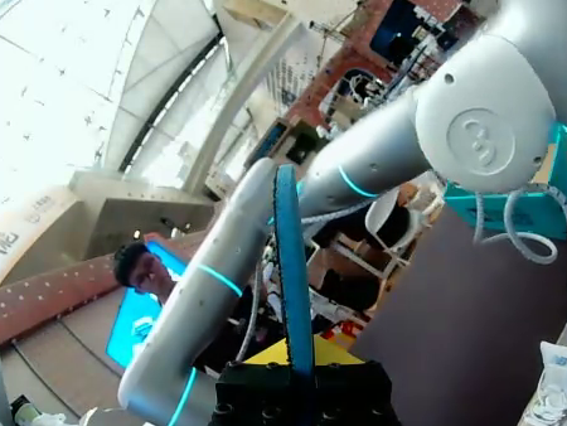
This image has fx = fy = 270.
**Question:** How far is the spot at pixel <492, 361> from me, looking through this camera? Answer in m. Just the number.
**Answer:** 0.33

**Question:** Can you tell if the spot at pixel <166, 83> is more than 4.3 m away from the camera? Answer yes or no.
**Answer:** yes

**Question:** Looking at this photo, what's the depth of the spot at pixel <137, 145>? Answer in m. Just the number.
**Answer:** 6.39

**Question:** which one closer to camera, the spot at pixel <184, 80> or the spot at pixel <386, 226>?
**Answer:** spot at pixel <386, 226>

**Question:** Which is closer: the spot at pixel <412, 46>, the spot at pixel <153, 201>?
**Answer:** spot at pixel <412, 46>

